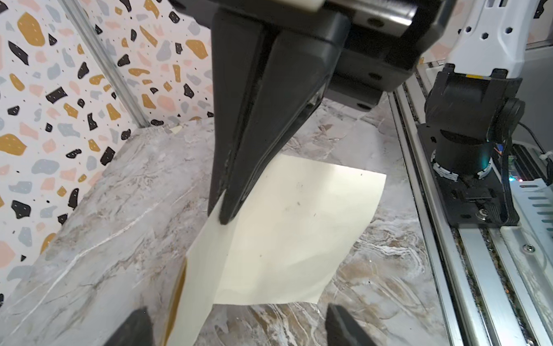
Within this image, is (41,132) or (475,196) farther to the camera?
(41,132)

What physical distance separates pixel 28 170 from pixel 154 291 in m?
0.407

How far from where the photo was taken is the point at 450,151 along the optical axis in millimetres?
414

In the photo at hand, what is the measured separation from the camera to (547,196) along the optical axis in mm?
399

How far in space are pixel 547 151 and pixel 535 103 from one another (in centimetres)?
10.9

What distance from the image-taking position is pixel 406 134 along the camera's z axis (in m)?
0.532

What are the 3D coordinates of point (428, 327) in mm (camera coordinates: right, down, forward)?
(159, 154, 323)

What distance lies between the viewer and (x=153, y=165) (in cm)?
65.0

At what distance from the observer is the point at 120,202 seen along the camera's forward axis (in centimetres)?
58.2

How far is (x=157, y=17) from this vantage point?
0.655 meters

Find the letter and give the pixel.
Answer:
(294,232)

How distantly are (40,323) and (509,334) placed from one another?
63.3cm

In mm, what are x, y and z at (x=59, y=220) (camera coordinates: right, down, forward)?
(-515, 106, 592)

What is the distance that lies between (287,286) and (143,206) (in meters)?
0.435

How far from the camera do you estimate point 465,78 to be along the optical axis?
0.347 meters

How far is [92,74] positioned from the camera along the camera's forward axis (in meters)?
0.694

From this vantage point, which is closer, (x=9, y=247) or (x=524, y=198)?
(x=524, y=198)
